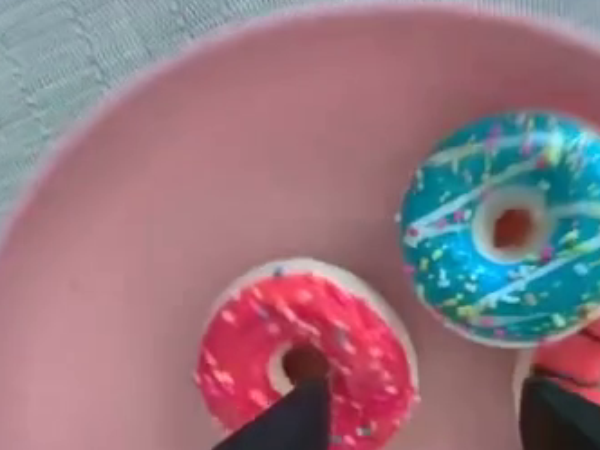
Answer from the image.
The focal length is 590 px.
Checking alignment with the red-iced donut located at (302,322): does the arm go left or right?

For alignment with the red-iced donut located at (302,322), the direction of travel is left.

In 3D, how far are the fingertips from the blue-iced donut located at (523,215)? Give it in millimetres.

The distance separating the blue-iced donut located at (523,215) from the fingertips is 42 mm.

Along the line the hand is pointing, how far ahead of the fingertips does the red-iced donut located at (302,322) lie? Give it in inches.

The forward offset of the red-iced donut located at (302,322) from the gripper's fingertips along the gripper's pointing direction is 0.8 in.

